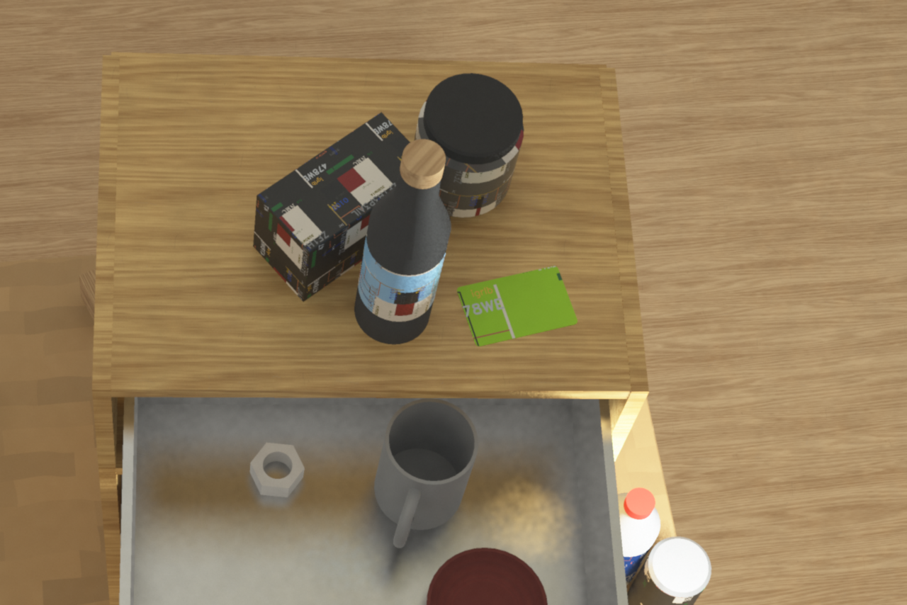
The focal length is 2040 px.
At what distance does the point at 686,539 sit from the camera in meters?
2.104

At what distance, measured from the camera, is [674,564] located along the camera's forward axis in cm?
208.8

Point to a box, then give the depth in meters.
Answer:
(327, 207), 1.548 meters

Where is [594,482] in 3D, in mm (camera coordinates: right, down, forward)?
(115, 146, 1652)

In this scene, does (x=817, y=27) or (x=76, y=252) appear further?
(x=817, y=27)

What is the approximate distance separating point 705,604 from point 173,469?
161.0 cm

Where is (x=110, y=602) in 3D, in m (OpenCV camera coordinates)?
(-0.332, 0.291, 1.975)

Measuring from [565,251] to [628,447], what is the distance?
66.8cm

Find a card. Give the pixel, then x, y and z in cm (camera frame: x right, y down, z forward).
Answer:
(516, 306), at (5.0, 0.3, 162.0)

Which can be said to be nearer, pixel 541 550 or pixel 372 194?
pixel 372 194

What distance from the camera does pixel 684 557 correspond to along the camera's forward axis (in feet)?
6.867

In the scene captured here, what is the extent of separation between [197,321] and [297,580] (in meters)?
0.235

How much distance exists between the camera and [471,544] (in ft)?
5.533

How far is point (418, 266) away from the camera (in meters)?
1.480

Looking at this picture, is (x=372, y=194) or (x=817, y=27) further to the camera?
(x=817, y=27)

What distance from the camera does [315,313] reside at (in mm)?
1597

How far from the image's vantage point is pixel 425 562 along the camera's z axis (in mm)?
1674

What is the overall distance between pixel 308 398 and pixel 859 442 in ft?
5.800

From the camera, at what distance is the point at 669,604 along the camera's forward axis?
2.099 m
